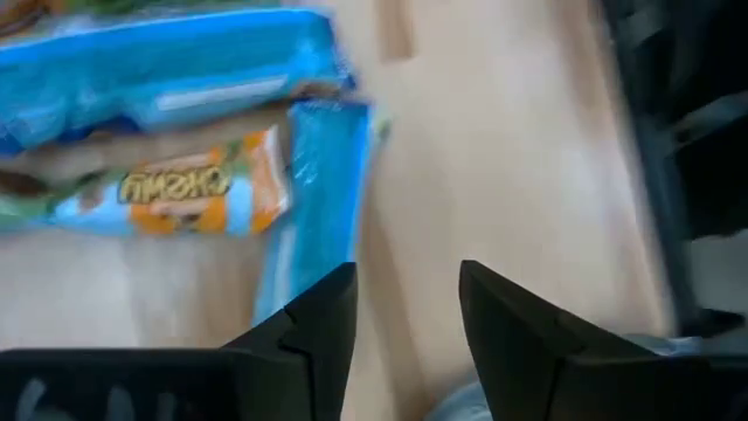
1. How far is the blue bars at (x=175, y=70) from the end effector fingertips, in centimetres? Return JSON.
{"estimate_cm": 11.0}
